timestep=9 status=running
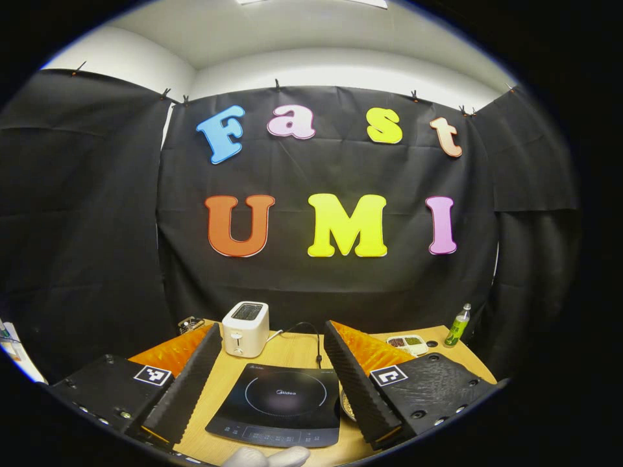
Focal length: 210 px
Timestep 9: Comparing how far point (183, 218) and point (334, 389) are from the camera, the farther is point (183, 218).
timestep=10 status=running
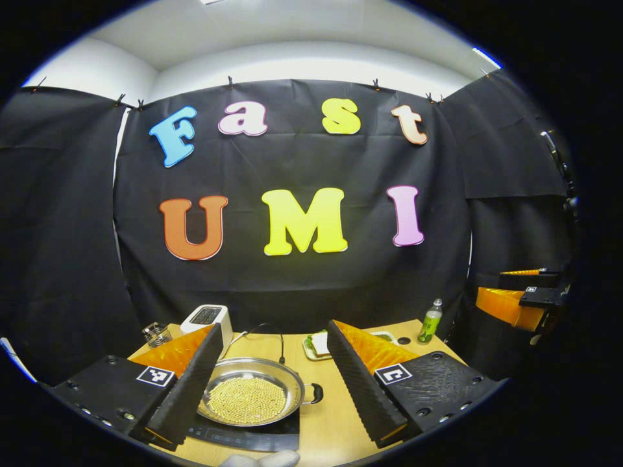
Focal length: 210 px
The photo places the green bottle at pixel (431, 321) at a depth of 537 mm.
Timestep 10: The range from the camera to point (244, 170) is 763 mm.
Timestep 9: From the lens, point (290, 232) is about 822 mm away.
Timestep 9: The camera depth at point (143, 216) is 675 mm.
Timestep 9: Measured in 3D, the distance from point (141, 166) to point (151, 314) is 781 mm.
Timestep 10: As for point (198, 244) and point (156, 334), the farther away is point (198, 244).
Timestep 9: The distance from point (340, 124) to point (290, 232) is 609 mm.
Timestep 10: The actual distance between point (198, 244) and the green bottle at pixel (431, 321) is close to 913 mm.
